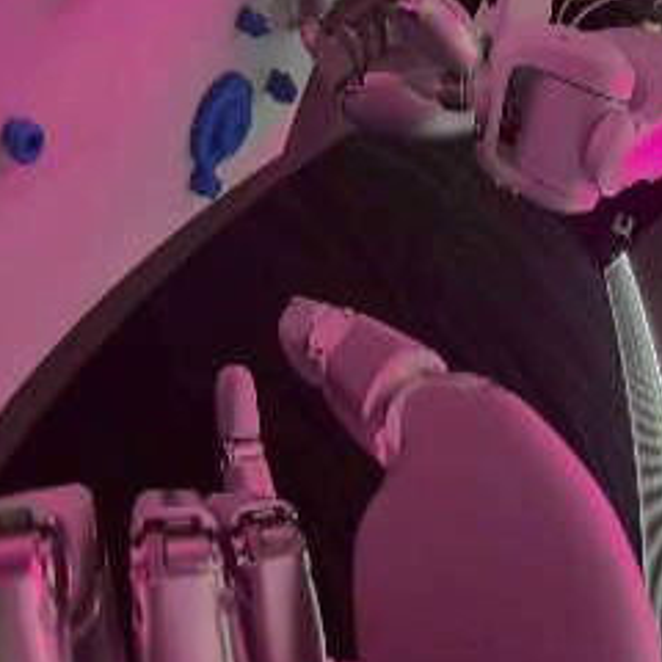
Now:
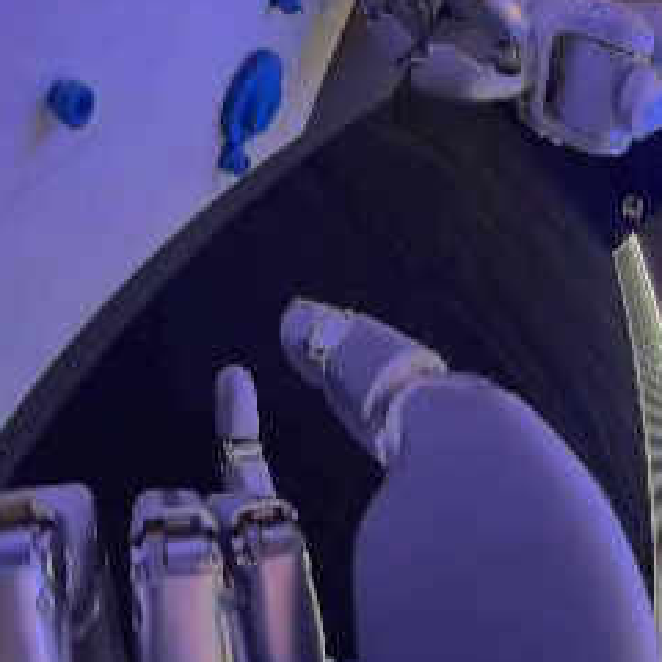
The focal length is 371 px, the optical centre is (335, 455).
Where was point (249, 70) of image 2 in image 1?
[217, 94]
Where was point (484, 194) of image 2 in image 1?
[474, 213]
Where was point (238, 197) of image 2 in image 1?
[215, 217]
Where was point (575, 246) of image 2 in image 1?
[564, 265]
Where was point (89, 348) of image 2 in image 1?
[62, 368]
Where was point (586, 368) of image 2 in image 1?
[575, 386]
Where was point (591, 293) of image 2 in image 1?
[581, 311]
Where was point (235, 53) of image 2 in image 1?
[201, 78]
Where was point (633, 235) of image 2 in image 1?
[623, 253]
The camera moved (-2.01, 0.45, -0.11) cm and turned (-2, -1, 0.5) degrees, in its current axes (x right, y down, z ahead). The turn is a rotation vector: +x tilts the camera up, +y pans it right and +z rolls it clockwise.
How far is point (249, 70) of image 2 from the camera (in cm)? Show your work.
Match in image 1: (217, 94)
Lens distortion: too large to triangulate
Depth ≈ 18.6 cm
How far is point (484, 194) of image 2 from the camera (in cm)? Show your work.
Match in image 1: (474, 213)
Lens distortion: too large to triangulate
Depth ≈ 134.9 cm
